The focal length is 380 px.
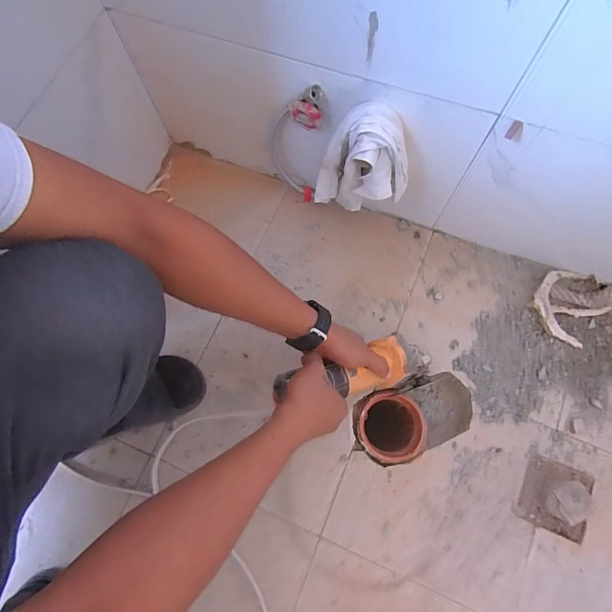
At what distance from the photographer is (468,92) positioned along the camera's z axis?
1.520ft

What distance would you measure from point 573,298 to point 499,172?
30.9cm

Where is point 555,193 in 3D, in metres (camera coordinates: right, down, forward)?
(0.363, -0.165, 0.557)

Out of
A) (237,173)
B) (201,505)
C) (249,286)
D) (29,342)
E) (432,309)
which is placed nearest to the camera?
(29,342)

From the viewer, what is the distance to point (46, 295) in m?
0.253

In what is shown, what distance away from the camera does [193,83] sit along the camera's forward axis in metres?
0.629

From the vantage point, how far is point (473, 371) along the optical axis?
2.189 ft

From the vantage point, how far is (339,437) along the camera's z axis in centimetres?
63.7

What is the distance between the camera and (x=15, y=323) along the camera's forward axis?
25.0cm

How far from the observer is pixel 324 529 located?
23.59 inches

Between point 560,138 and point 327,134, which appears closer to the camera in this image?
point 560,138

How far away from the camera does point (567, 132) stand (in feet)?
1.518

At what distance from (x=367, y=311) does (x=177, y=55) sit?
1.709 ft

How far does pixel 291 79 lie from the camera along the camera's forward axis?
0.538 metres

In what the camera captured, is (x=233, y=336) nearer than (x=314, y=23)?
No

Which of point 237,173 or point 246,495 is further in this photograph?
point 237,173

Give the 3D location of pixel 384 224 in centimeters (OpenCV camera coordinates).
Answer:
(15.9, -16.4, 76.9)

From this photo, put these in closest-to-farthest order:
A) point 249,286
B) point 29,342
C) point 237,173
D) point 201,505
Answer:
point 29,342
point 201,505
point 249,286
point 237,173

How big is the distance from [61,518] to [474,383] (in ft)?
2.333

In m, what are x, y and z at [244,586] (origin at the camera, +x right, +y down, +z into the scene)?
(-0.094, 0.426, 0.580)

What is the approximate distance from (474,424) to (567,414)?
0.537 feet

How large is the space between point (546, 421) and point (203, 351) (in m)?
0.606

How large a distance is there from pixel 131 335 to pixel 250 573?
491mm
